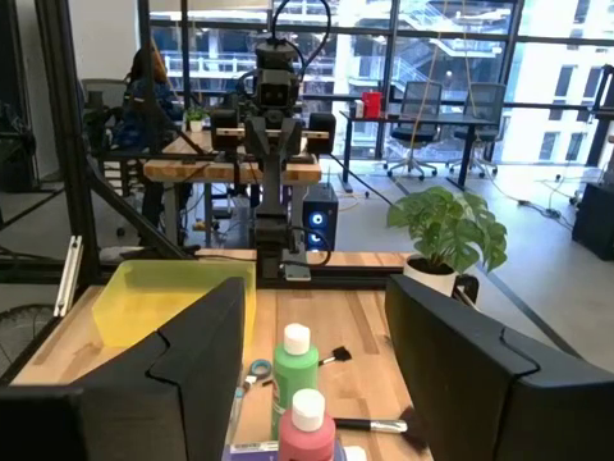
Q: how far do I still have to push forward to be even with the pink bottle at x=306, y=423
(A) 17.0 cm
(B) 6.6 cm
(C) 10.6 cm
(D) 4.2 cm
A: (A) 17.0 cm
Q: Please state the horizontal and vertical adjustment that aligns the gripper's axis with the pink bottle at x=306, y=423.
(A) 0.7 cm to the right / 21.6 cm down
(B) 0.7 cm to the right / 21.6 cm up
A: (A) 0.7 cm to the right / 21.6 cm down
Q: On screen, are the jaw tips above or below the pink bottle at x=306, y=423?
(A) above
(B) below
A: (A) above
